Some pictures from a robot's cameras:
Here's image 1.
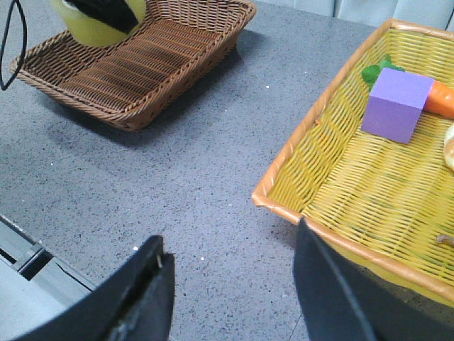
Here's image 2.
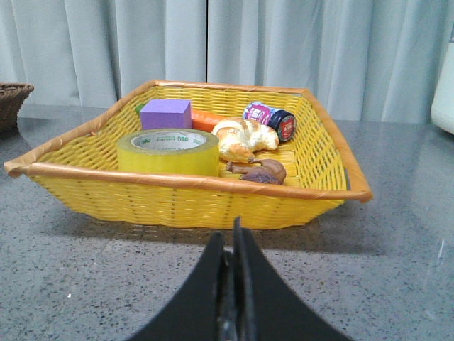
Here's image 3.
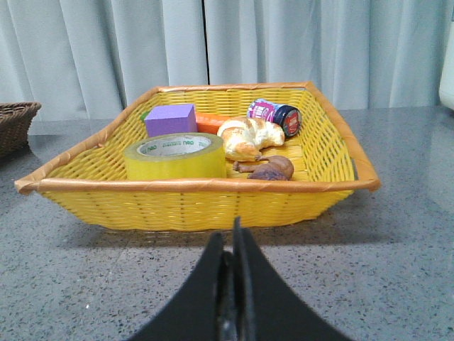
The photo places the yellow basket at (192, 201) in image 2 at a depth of 28.5 cm.
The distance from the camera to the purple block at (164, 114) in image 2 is 46.6 cm.
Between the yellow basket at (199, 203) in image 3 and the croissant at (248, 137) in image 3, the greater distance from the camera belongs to the croissant.
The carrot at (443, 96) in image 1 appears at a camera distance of 44.4 cm.
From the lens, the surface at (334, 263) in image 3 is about 26.9 cm away.
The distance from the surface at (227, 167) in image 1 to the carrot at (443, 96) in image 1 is 28.8 cm.
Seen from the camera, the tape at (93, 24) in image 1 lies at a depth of 42.9 cm.
